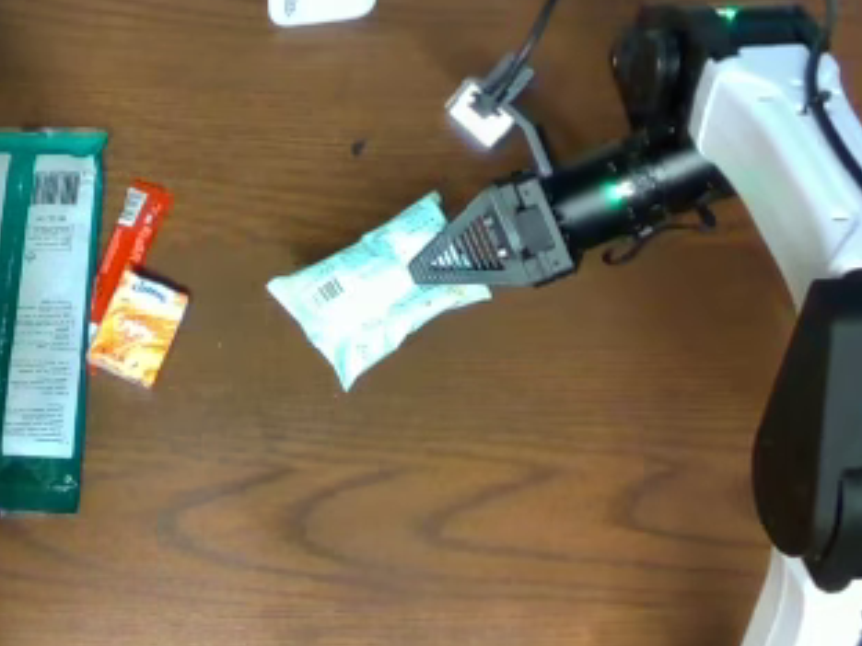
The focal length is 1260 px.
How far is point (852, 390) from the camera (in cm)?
49.7
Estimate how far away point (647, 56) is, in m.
0.68
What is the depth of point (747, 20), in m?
0.66
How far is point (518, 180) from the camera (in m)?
0.73
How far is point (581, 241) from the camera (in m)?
0.75
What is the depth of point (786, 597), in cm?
58.8
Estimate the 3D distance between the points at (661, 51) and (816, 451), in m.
0.25
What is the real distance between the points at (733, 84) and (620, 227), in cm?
13.8
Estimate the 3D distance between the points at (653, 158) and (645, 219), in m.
0.04
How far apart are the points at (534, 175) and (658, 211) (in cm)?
7.7
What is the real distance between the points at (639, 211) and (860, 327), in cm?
25.2
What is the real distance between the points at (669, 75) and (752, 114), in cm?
7.1
